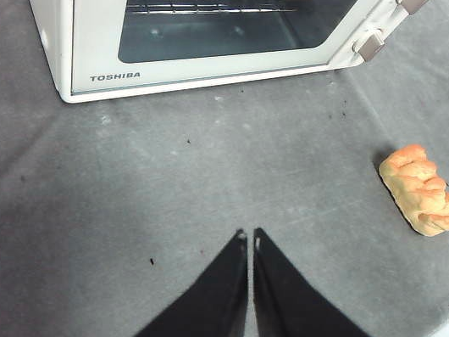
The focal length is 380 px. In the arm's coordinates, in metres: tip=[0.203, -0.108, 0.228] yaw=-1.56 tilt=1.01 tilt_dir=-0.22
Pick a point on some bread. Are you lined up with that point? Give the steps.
Bread: pixel (432, 211)
Going straight down, the gripper lands at: (157, 334)
Gap right in the picture ≈ 0.277 m
Gap up in the picture ≈ 0.131 m
Picture right, in the arm's axes = (cos(yaw), sin(yaw)) = (cos(-1.56), sin(-1.56)) = (0.011, -1.000)
Picture up, in the arm's axes = (-sin(yaw), cos(yaw)) = (1.000, 0.011)
Move = gap right × picture right + gap up × picture up = 0.277 × (0.011, -1.000) + 0.131 × (1.000, 0.011) = (0.134, -0.276) m
Goal = tip + move = (0.203, -0.108) + (0.134, -0.276) = (0.337, -0.384) m
Length of the move = √(0.134² + (-0.276)²) = 0.307 m
Lined up (within 0.02 m)? 0.307 ≥ 0.02, so no
